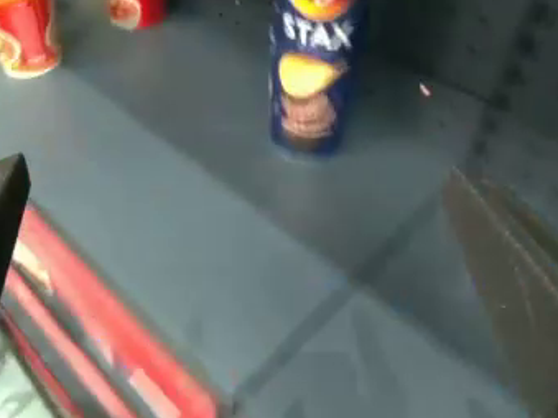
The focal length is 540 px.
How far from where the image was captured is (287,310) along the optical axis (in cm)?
36.7

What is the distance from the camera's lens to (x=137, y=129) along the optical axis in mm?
474

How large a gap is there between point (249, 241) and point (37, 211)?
0.575 feet

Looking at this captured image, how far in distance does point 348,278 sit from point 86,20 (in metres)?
0.416

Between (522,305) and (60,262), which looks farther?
(60,262)

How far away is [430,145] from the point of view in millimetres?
464

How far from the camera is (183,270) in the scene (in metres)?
0.383

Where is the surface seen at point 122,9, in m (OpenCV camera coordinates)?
(-0.165, -0.213, 0.551)

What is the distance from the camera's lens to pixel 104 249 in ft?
1.294

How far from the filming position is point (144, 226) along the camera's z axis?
409 mm

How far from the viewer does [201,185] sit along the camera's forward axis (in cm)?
43.4

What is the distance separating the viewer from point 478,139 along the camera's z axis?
46.8 centimetres

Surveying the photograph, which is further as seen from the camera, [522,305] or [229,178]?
[229,178]

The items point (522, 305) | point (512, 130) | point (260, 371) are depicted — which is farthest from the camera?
point (512, 130)

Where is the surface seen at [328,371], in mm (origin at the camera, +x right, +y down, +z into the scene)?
(29, 100, 343)

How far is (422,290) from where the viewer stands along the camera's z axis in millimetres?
381

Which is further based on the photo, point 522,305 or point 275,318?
point 275,318

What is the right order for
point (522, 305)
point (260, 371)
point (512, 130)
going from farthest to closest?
point (512, 130) → point (260, 371) → point (522, 305)

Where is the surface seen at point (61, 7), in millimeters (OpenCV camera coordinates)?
(-252, -236, 594)

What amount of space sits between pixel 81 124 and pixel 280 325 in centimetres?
26.7

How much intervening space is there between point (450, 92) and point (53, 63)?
14.99 inches

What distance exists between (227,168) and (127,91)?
0.145m

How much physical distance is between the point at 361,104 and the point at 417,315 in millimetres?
203
